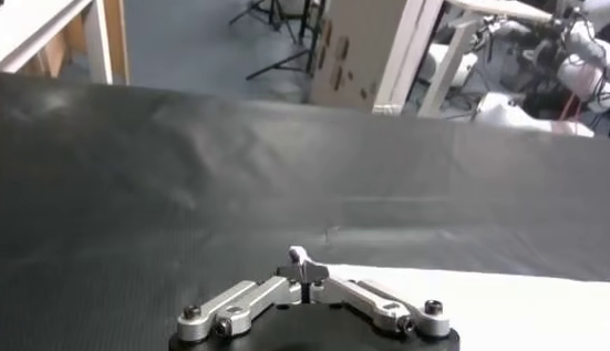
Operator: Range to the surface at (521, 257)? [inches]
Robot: 11.6 inches.
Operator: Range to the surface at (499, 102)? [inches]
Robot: 80.3 inches.
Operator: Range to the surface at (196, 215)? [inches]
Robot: 10.1 inches.
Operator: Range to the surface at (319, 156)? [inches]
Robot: 13.5 inches.
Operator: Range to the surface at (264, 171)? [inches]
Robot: 12.2 inches.
